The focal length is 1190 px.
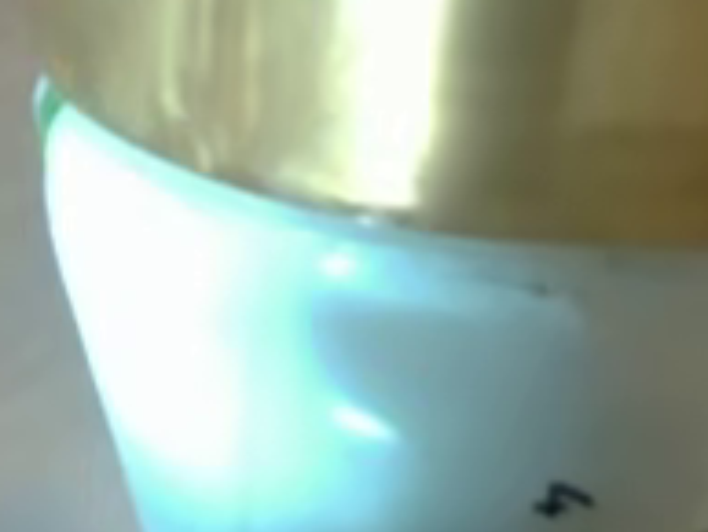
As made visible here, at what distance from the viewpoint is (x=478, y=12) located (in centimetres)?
9.1

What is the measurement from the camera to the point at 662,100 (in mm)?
92

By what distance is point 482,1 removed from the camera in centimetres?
9.1

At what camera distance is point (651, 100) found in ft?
0.302

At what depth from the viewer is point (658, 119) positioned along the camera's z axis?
9.2 cm

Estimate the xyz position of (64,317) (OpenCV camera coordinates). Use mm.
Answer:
(-33, 6, 141)

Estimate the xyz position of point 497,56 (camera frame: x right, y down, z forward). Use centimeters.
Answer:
(1.1, -1.6, 9.2)

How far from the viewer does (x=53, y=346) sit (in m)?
0.144

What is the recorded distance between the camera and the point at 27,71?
0.406ft

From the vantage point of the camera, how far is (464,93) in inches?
3.69

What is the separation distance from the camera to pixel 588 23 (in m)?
0.090
